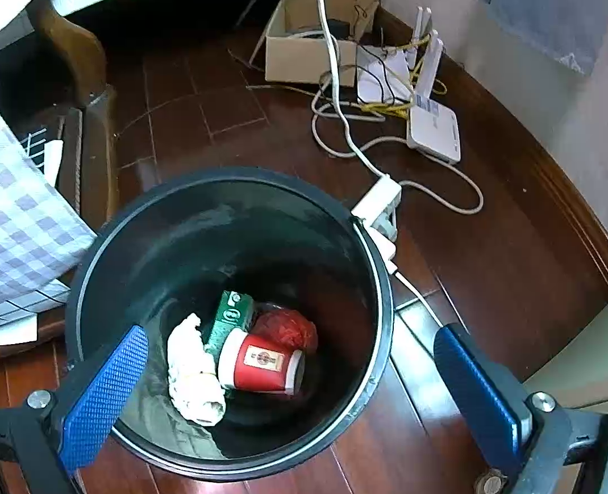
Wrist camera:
What's the distance from my viewpoint to the power strip seen at (x=378, y=204)? Reply in plain English.

Depth: 0.484 m.

What's the distance from my viewpoint to the green carton seen at (x=230, y=318)? Reply in plain English.

Depth: 0.417 m.

What's the distance from my viewpoint to the red paper cup seen at (x=261, y=363)? Reply in plain English.

Depth: 0.354 m.

What's the distance from my viewpoint to the spot at (x=452, y=77)? Reply in plain English.

Depth: 0.686 m.

What's the distance from my viewpoint to the white router seen at (x=434, y=131)? Reply in plain English.

Depth: 0.606 m.

What's the distance from my viewpoint to the crumpled stained cloth seen at (x=193, y=372)? Reply in plain English.

Depth: 0.355 m.

how far between the green carton seen at (x=230, y=318) and the red wad seen at (x=287, y=327)
Reply in plain English.

Best guess: 0.070 m.

